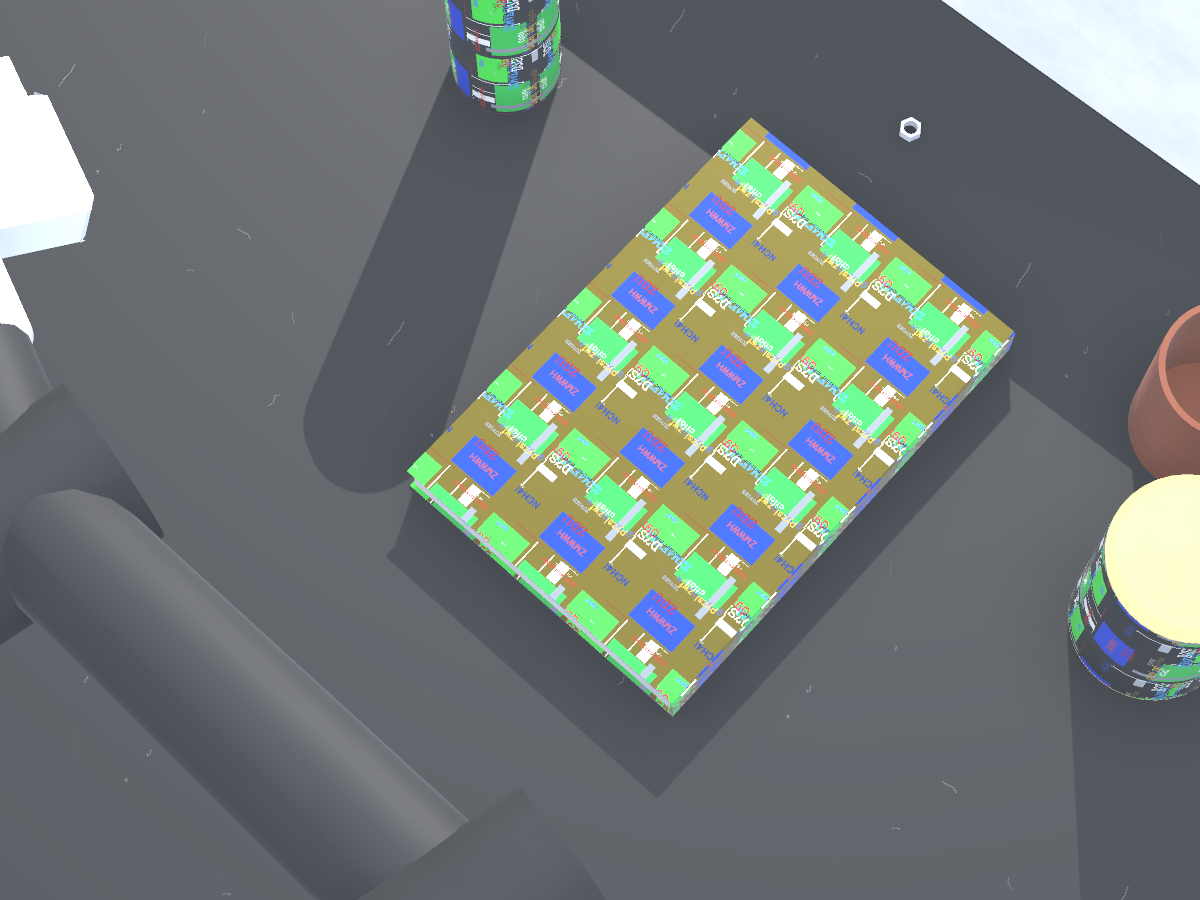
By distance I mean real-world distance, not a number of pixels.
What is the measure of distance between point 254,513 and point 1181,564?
1.384ft

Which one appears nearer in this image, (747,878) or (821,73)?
(747,878)

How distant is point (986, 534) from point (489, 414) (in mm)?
235

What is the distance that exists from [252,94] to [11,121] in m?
0.27

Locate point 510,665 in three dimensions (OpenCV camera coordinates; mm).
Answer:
(-41, 98, 1304)

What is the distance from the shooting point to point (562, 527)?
4.266ft

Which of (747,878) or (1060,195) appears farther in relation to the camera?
(1060,195)

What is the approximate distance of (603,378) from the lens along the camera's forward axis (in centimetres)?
132.3

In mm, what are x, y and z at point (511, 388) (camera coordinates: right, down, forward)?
(-41, -28, 1321)

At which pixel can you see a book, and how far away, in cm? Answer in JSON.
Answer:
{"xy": [710, 413], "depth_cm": 131.7}

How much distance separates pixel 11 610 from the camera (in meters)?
1.04

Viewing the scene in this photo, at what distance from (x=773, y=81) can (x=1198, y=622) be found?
1.182 ft

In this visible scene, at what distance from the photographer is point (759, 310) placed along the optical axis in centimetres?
133.3

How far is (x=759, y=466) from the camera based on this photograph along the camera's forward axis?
1309 mm

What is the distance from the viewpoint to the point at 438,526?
1324 mm

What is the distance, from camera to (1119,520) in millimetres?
1211

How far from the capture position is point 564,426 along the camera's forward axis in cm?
131.5
